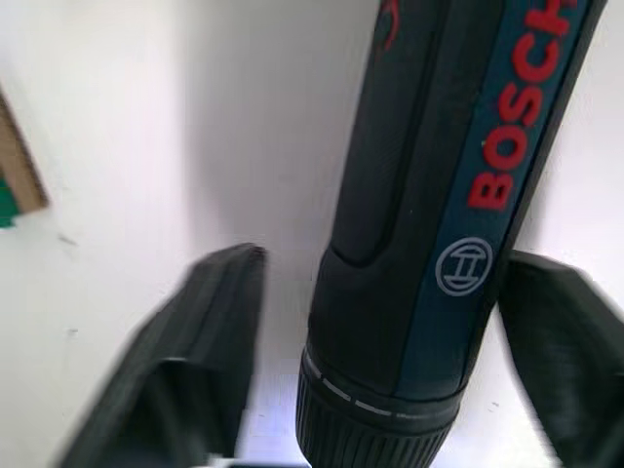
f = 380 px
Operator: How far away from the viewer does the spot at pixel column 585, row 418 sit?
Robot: 0.064 m
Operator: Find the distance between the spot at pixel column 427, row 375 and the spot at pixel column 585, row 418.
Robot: 0.027 m
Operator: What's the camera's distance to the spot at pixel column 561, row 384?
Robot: 0.070 m
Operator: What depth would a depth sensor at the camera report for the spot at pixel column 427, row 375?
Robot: 0.079 m
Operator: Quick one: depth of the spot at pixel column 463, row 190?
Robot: 0.065 m
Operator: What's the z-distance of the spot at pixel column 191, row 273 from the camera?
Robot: 0.075 m
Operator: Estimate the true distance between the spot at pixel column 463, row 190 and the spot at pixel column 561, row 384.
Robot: 0.041 m
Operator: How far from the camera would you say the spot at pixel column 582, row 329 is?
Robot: 0.065 m
